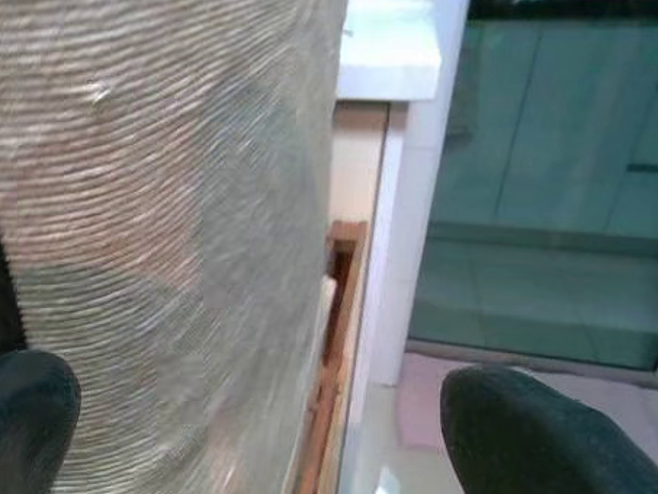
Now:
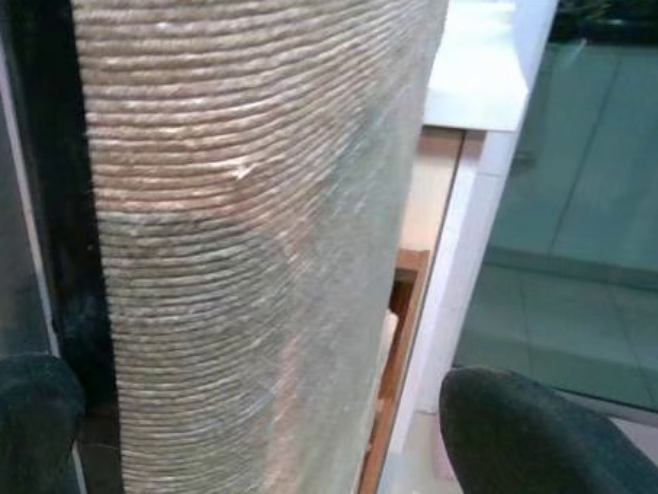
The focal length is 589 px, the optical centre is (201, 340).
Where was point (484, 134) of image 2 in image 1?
[406, 106]
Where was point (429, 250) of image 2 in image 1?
[366, 221]
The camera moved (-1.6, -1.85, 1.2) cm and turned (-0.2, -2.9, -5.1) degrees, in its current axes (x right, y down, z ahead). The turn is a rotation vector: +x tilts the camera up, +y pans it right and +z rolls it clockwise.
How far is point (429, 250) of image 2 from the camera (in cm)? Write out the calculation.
In image 1: (366, 221)
Lens distortion: small
Corrected for the turn = (366, 221) rotated by (0.2, 2.9, 5.1) degrees = (409, 234)
Disparity in x = 409 - 429 = -20 px
Pixels from centre = 409 - 201 = 208 px
Depth = (focal length * move right - pixels from centre * move ahead) / disparity = (589 * (-1.6) - 208 * 1.2) / (-20) = (-942.4 - 249.6) / (-20) = -1192 / (-20) = 59.6 cm
